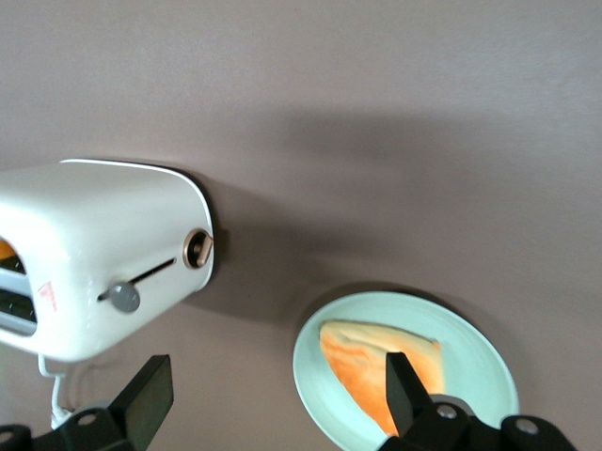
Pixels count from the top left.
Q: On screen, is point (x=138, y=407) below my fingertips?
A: yes
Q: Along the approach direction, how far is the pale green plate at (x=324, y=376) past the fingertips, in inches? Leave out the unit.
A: 8
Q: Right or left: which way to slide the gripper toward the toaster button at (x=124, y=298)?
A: left
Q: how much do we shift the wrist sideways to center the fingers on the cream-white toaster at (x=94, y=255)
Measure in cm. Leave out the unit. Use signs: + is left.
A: +14
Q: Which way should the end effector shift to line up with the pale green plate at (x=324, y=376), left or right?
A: right
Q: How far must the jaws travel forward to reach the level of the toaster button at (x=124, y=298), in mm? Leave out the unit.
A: 88
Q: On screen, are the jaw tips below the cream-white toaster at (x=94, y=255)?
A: yes
